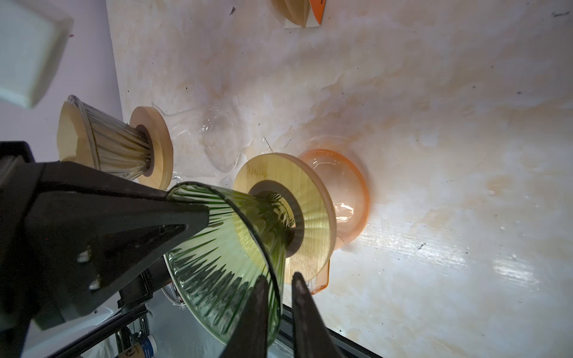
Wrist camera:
I'm wondering how far pixel (x=174, y=197) is from pixel (x=53, y=168). Answer in mm. 56
Pixel (x=366, y=314) — depth in mm? 229
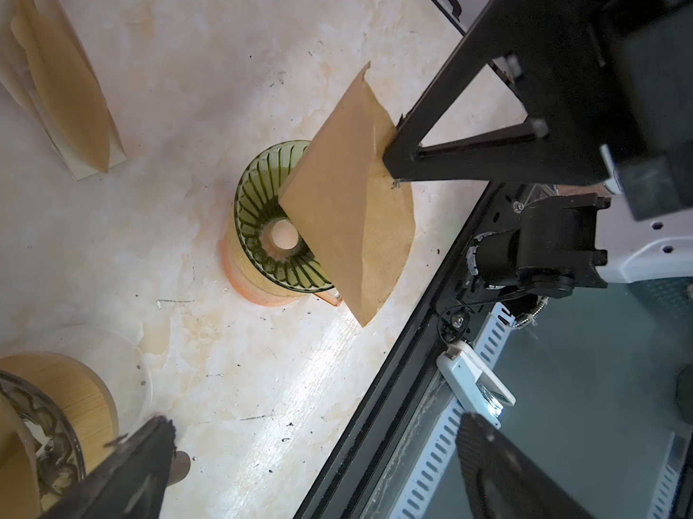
I'm wondering how far pixel (x=611, y=303) is from pixel (x=374, y=226). Answer in mm. 543
Pixel (x=366, y=161) — depth in mm? 153
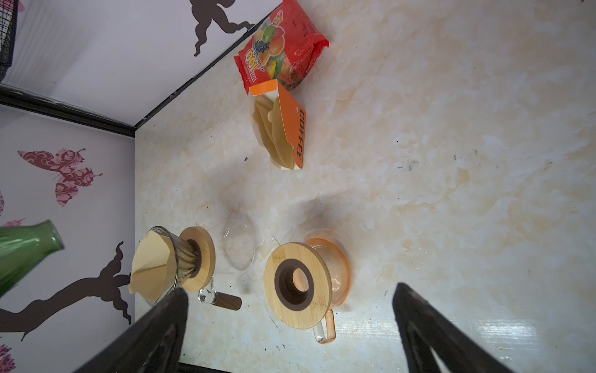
I'm wondering how far pixel (x=132, y=286) is from pixel (x=511, y=106). Answer in mm. 565
Pixel (x=353, y=207) — depth in mm? 346
